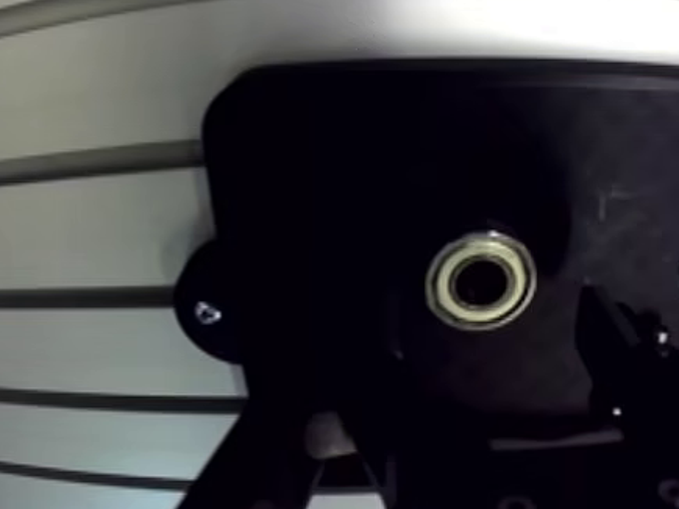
Input: Say whether the bearing at (481,281) is located less than 79 mm from the camera that shot this.
Output: no
Input: Which one is less deep in the scene, the surface at (626,216) or the surface at (127,330)?
Output: surface at (626,216)
Input: Is the black tray at (355,153) less than 70 mm from the camera?
Output: no
Input: Give me the range from the camera to the surface at (531,42). In mm, please.
Output: 155
Input: Where along the depth axis is the surface at (63,174), counting from the camera, in mm?
Output: 184
Input: Which is closest to the camera between the surface at (334,441) and the surface at (281,60)?
Output: surface at (334,441)
Input: What's the distance from my viewpoint to the surface at (469,387), in mm?
Output: 207
